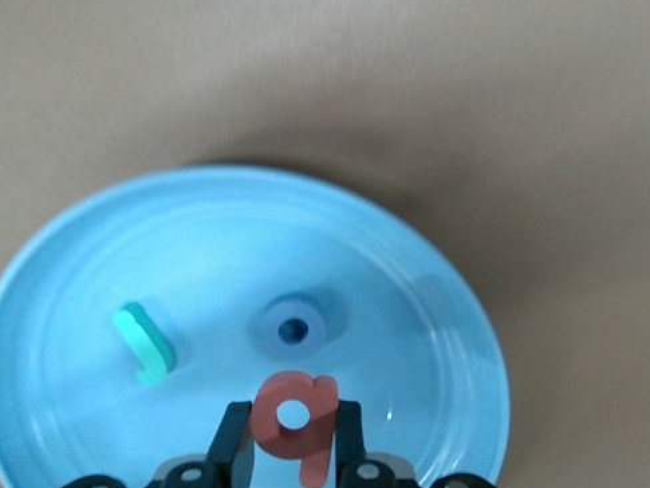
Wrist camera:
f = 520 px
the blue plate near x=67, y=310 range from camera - 19.5 centimeters
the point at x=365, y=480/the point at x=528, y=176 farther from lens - The point at x=528, y=176
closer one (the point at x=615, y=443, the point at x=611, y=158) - The point at x=611, y=158
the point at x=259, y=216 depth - 18.3 centimeters
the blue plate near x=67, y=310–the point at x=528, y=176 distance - 17.9 centimeters
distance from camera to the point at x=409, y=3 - 17.2 centimeters
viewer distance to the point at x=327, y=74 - 17.9 centimeters
